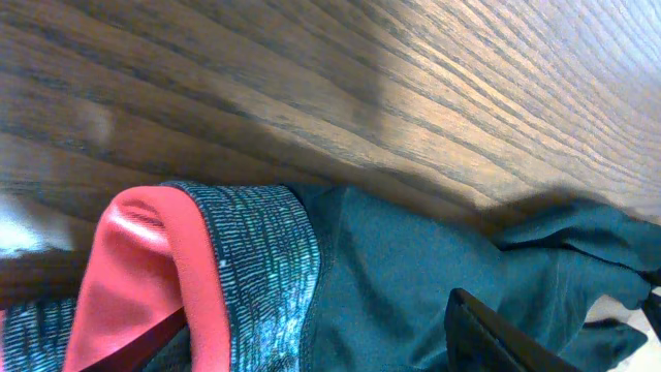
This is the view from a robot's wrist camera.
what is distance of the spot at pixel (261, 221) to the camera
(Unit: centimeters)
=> About 9.2 centimeters.
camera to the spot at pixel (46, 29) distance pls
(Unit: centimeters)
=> Around 7.6 centimeters.
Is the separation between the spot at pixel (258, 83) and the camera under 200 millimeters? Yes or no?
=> yes
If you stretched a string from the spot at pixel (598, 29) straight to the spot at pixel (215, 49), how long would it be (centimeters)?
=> roughly 22.4 centimeters
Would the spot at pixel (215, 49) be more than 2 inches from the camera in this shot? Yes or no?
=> yes
